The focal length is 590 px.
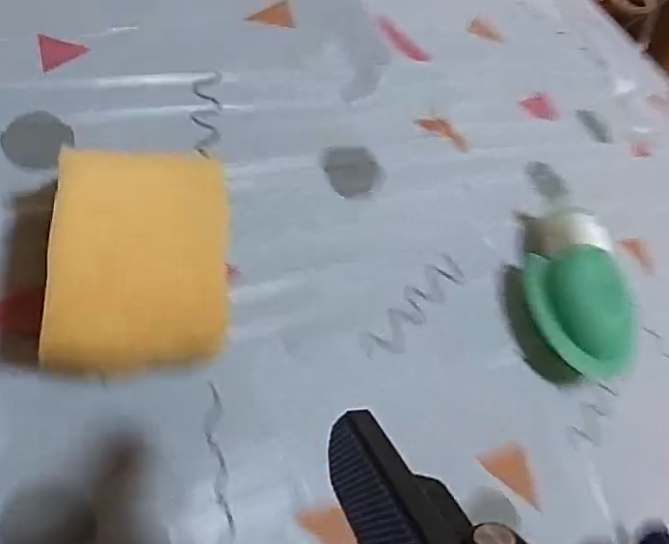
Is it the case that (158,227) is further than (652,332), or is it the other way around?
(652,332)

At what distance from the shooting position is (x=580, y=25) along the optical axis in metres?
0.464

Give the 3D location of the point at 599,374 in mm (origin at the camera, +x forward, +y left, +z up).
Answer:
(261, -129, -47)

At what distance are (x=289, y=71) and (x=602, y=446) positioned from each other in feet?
0.803

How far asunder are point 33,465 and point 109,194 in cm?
8.9

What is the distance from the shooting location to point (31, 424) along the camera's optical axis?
0.542 feet

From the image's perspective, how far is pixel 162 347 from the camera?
16.5 centimetres

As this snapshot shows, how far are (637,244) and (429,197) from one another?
17.3 centimetres

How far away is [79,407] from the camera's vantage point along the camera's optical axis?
175 mm

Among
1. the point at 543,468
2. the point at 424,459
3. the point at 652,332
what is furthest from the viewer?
the point at 652,332

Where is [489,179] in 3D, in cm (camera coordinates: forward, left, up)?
(31.6, -8.7, 4.8)

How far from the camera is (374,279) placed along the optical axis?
0.826 feet

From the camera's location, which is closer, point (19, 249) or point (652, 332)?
point (19, 249)

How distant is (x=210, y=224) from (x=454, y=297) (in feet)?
0.423

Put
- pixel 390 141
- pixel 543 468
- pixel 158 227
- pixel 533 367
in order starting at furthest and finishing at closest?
pixel 390 141 → pixel 533 367 → pixel 543 468 → pixel 158 227

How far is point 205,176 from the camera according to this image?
188 millimetres

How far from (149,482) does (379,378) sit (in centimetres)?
9.7

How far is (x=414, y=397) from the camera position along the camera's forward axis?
234 mm

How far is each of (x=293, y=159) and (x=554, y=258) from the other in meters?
0.137

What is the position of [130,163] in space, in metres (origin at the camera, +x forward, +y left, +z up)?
(0.177, 0.064, 0.035)

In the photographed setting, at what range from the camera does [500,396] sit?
25.2 cm

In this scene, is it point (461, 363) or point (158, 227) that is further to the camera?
point (461, 363)

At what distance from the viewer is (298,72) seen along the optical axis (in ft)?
0.966
